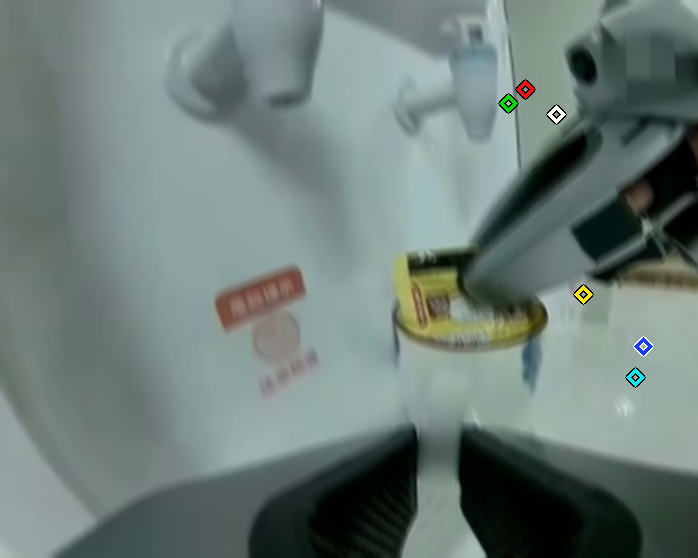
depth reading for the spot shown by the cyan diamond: 72.7 cm
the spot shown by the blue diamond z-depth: 85.5 cm
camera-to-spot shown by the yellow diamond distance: 105.9 cm
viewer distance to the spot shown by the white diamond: 99.3 cm
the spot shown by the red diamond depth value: 106.2 cm
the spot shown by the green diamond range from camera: 113.7 cm
